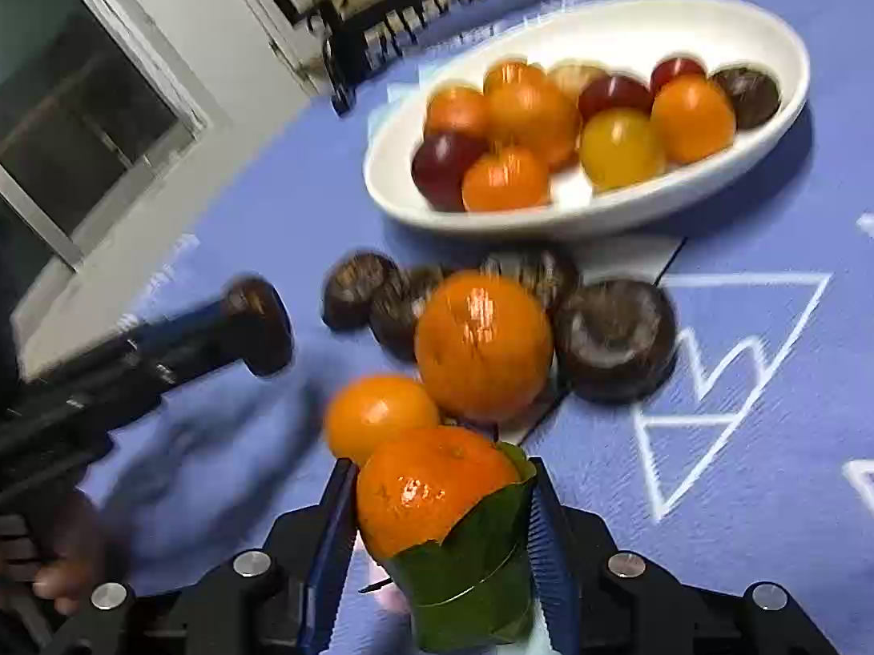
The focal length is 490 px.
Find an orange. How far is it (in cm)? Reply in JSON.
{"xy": [485, 345], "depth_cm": 13.7}
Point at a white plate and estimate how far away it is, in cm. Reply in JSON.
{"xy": [627, 34], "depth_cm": 27.8}
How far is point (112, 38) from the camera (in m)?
0.99
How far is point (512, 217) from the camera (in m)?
0.17
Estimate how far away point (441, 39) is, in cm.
51.9
